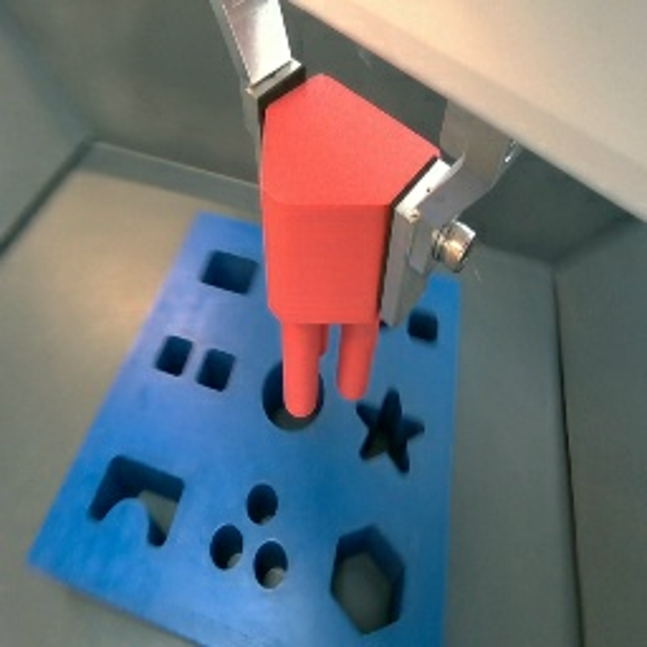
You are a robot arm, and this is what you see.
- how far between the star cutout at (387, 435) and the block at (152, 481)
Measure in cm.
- 16.8 cm
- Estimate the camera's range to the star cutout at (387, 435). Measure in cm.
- 29.9 cm
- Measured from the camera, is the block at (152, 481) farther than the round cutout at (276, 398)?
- No
